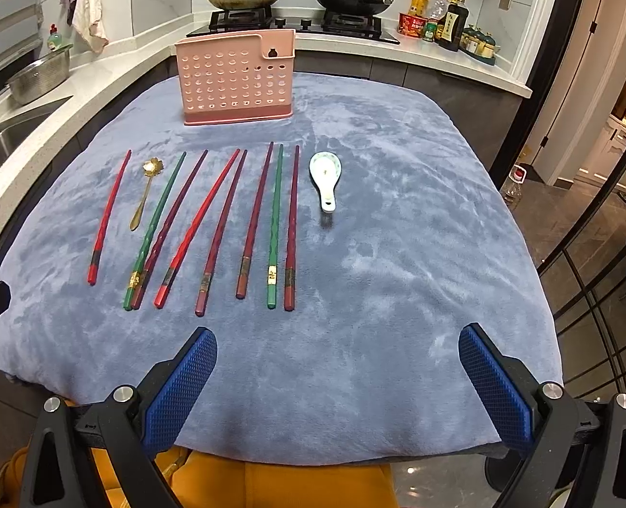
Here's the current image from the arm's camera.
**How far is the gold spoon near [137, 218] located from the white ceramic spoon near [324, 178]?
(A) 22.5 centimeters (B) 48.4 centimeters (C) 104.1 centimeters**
(A) 22.5 centimeters

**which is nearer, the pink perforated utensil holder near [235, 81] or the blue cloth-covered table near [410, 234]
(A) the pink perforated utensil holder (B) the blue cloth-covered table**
(B) the blue cloth-covered table

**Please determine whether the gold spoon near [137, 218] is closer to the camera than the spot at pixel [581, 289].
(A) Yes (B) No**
(A) Yes

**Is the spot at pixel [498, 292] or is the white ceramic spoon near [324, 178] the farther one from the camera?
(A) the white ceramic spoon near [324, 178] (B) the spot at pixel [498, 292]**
(A) the white ceramic spoon near [324, 178]

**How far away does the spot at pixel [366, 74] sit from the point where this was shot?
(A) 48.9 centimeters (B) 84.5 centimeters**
(B) 84.5 centimeters

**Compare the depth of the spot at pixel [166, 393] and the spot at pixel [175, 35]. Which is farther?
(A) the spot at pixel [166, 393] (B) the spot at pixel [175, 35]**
(B) the spot at pixel [175, 35]

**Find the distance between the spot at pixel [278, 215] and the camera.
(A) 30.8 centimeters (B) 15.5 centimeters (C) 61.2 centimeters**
(A) 30.8 centimeters

